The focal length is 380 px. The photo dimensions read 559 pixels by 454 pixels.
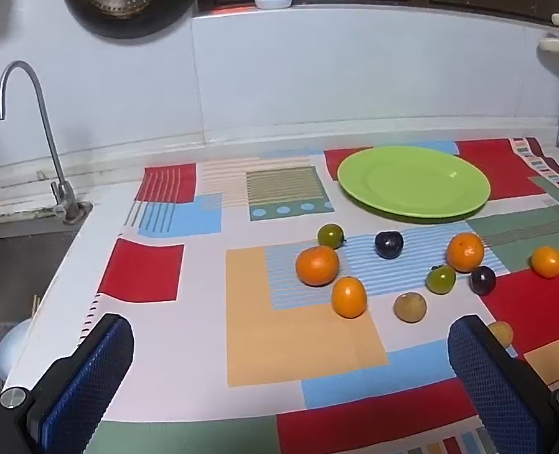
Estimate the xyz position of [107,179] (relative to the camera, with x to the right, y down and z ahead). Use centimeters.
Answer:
(-28.7, -7.7, 58.9)

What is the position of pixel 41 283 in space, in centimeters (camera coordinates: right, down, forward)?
(-39.8, 9.8, 54.7)

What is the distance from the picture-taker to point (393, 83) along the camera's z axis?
0.571 m

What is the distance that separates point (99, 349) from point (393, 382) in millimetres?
235

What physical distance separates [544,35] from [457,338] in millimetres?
732

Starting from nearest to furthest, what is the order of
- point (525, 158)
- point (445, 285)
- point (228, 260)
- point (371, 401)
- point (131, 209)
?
point (371, 401) → point (445, 285) → point (228, 260) → point (131, 209) → point (525, 158)

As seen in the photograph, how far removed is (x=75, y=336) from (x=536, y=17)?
932 millimetres

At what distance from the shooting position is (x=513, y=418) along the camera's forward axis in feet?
0.215

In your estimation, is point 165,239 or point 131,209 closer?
point 165,239

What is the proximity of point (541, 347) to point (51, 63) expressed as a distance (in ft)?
2.389

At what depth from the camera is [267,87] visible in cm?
55.7

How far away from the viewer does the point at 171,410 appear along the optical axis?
0.253 m

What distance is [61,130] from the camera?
0.552m

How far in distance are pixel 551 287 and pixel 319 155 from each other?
0.399 m

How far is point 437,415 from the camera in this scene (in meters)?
0.233

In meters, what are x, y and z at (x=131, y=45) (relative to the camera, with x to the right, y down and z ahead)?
(-0.224, -0.269, 0.495)

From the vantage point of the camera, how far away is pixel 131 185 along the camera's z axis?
0.583 meters

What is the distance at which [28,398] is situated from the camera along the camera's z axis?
0.065 metres

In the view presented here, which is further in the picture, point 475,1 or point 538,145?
point 538,145

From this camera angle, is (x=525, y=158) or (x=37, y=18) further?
(x=525, y=158)

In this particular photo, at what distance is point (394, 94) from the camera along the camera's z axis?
58.1 centimetres

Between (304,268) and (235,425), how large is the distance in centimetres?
15.9

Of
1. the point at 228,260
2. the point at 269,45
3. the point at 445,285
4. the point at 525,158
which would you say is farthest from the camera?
the point at 525,158
